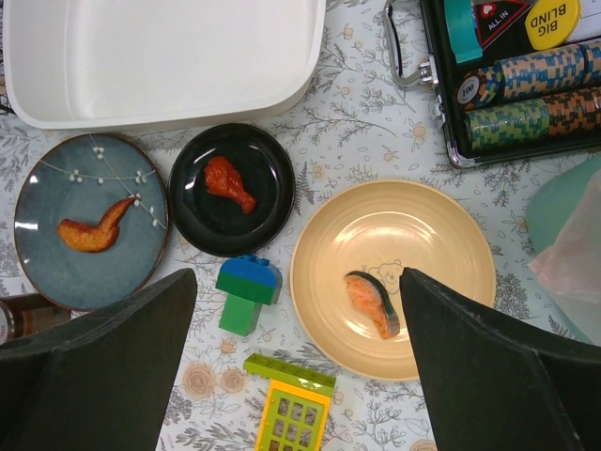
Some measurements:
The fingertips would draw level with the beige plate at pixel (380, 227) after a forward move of 17 centimetres.
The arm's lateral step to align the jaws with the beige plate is 9 centimetres right.
